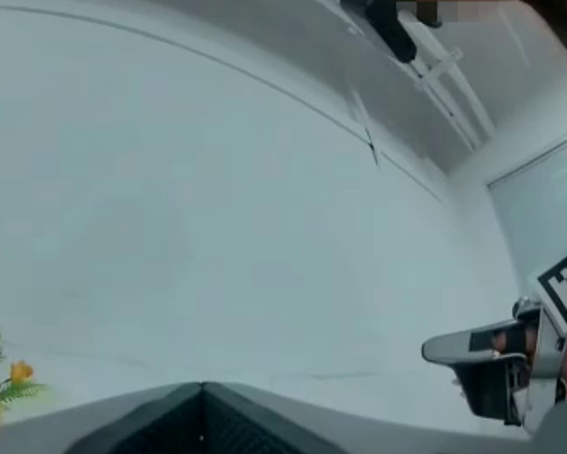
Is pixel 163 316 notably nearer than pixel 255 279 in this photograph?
Yes

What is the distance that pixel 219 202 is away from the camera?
595 millimetres

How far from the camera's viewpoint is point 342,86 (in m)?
1.587

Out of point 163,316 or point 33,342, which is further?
point 163,316

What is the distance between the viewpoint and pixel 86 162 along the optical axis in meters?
0.423

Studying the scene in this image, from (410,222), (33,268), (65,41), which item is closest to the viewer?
(33,268)

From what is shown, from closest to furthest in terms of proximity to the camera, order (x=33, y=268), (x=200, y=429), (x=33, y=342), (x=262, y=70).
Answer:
(x=200, y=429)
(x=33, y=342)
(x=33, y=268)
(x=262, y=70)

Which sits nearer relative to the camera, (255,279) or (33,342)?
(33,342)

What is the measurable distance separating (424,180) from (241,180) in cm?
140.9

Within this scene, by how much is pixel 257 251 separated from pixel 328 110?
2.822ft

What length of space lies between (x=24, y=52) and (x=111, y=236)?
25.09 inches

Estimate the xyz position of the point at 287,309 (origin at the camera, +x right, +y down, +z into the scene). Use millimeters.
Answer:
(16, 192, 597)

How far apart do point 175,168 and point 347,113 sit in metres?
1.156

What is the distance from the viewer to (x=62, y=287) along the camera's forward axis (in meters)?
0.312

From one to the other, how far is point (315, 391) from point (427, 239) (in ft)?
3.418

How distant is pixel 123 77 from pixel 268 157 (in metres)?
0.475

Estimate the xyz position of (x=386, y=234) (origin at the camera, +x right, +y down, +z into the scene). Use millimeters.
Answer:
(403, 24, 1040)

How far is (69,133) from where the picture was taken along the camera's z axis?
1.381 ft

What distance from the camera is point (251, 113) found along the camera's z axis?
826mm

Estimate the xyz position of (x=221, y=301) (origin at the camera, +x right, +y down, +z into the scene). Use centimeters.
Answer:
(-12.1, 15.1, 49.7)

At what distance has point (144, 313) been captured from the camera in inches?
15.28

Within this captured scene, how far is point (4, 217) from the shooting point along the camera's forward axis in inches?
11.02

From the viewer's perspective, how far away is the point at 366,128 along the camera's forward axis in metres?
1.363
